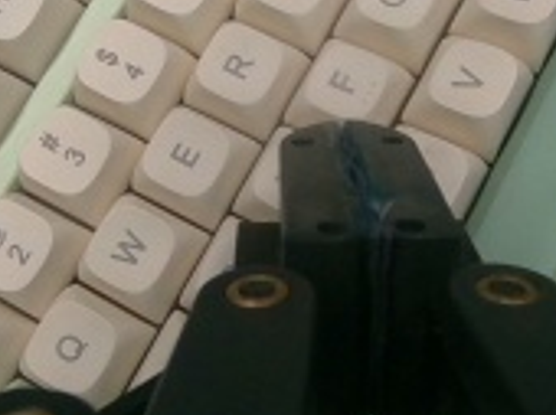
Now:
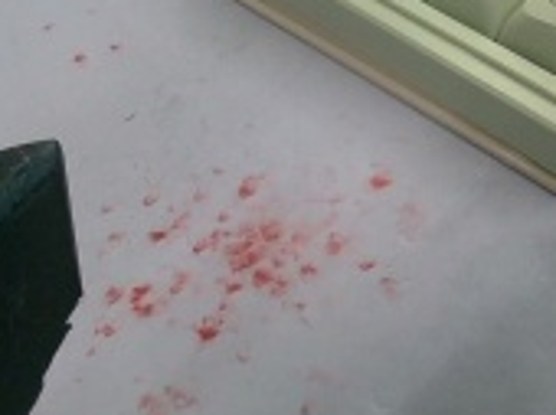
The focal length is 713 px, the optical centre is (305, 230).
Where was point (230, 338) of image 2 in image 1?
out of view
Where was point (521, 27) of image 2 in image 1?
out of view
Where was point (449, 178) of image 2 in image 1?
out of view
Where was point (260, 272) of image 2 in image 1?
out of view
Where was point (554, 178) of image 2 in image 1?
out of view
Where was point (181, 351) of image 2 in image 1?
out of view
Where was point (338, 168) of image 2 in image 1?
out of view
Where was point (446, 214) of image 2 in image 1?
out of view
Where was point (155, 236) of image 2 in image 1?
out of view
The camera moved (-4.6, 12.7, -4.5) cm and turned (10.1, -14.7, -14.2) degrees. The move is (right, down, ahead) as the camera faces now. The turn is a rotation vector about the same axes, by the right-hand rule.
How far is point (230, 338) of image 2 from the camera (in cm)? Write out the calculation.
In image 1: out of view, so can't triangulate
Estimated depth ≈ 15.1 cm
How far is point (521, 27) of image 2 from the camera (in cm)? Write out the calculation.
In image 1: out of view, so can't triangulate
Estimated depth ≈ 13.4 cm
